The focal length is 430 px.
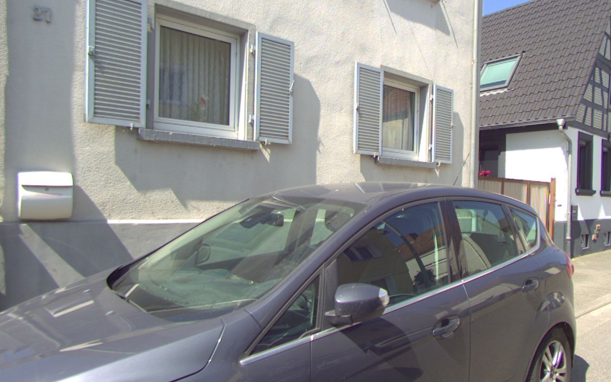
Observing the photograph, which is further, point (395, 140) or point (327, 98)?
point (395, 140)

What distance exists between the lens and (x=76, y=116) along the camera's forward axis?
3.90 meters

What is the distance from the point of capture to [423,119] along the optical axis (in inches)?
271

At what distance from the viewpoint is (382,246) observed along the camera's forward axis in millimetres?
3969

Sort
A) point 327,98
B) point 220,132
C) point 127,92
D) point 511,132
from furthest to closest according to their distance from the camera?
1. point 511,132
2. point 327,98
3. point 220,132
4. point 127,92

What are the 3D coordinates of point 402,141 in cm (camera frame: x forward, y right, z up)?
(705, 159, 78)

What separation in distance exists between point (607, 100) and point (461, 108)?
7.38 meters

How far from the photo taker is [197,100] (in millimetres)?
4956

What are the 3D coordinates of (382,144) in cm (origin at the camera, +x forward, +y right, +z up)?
(611, 110, 64)

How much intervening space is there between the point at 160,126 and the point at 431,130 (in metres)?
4.21

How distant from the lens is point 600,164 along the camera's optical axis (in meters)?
11.8

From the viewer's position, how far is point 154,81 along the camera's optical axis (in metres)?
4.29

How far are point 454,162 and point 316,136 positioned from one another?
2923mm

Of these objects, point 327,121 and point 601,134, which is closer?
point 327,121

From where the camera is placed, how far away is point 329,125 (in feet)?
18.5

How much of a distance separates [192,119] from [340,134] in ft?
6.38

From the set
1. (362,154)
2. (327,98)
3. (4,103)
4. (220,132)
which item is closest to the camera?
(4,103)

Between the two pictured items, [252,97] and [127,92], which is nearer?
[127,92]

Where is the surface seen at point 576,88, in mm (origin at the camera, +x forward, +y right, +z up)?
(10462, 6613, 2406)

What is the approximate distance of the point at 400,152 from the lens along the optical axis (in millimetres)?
6642

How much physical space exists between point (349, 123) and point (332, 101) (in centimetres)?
40

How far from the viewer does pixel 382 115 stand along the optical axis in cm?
677

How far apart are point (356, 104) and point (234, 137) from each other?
179 cm
